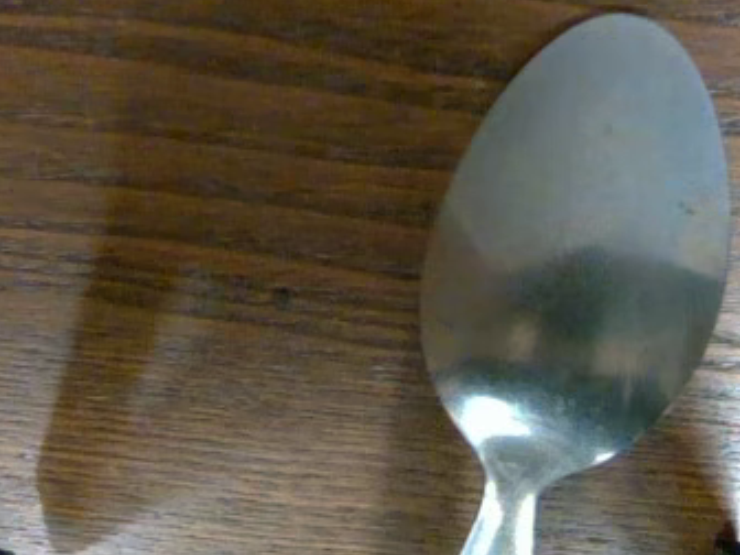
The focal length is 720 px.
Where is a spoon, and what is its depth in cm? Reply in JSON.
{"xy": [578, 245], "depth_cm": 7.2}
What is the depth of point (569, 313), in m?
0.072
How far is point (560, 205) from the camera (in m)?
0.072
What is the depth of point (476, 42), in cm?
7.3
